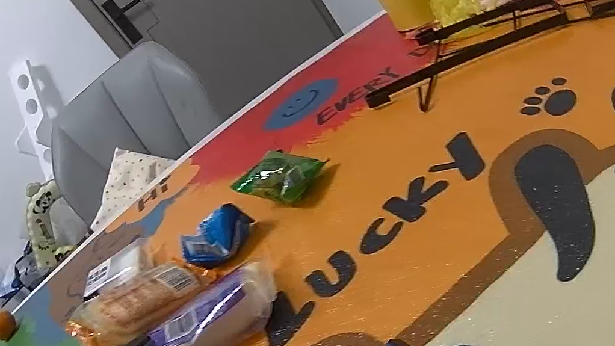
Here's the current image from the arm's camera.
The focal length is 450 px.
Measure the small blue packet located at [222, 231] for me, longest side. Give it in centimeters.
about 5.5 cm
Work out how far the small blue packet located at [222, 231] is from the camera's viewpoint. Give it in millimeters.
about 315 mm
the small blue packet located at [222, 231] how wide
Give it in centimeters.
about 3.3 cm
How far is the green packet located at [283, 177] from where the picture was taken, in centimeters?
about 31.8 cm
